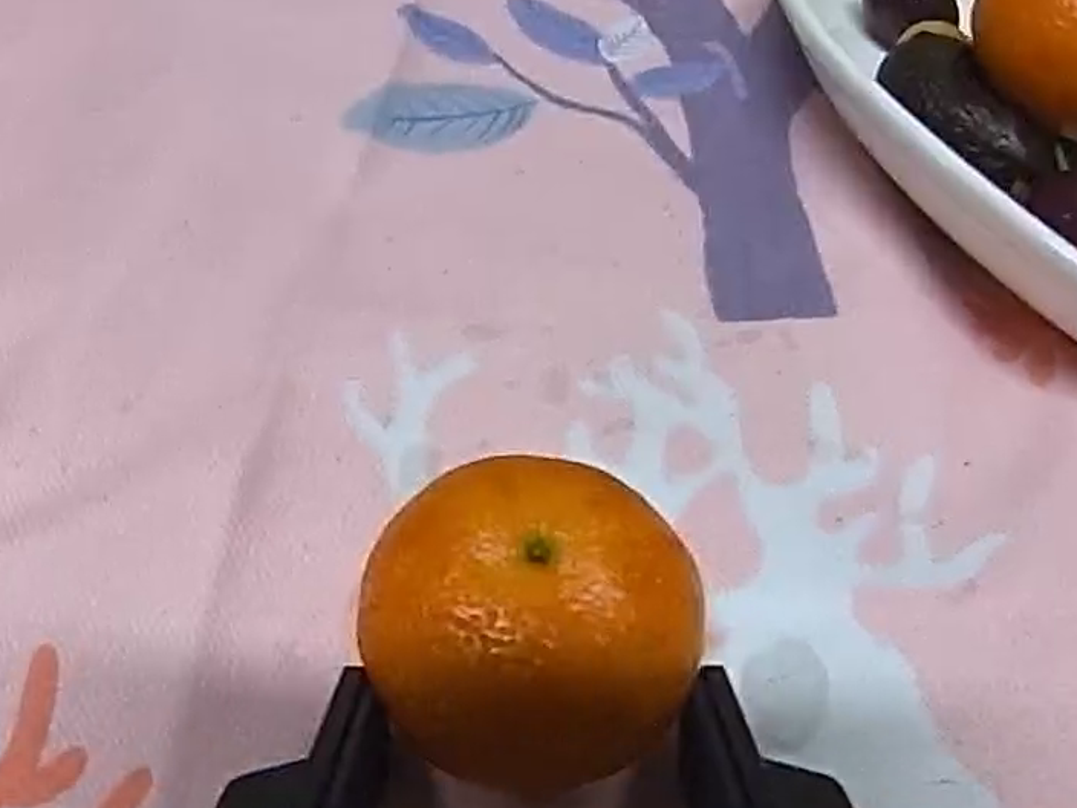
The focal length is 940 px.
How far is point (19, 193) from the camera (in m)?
0.178
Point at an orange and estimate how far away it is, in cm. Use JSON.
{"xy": [533, 622], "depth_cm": 10.3}
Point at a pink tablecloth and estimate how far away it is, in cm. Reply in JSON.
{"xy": [55, 316], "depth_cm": 15.8}
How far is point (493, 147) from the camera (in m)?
0.197
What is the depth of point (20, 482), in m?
0.137
